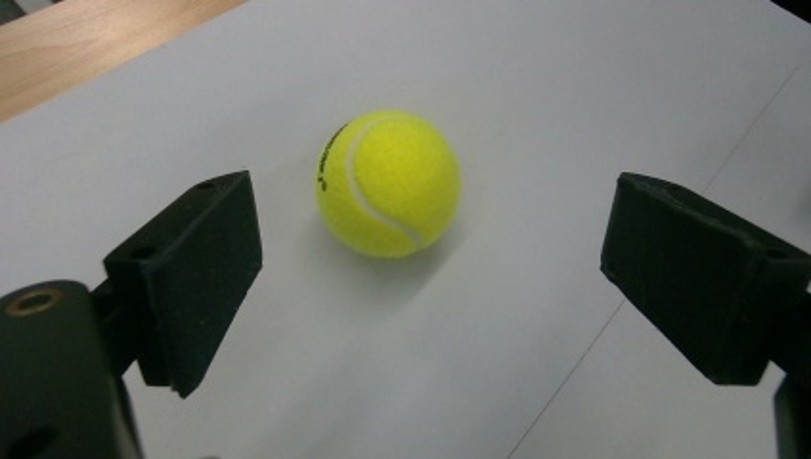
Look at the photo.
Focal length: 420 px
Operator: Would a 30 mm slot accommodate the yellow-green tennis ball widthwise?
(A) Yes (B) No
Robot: B
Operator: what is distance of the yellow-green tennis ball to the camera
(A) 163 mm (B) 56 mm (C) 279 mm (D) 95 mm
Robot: A
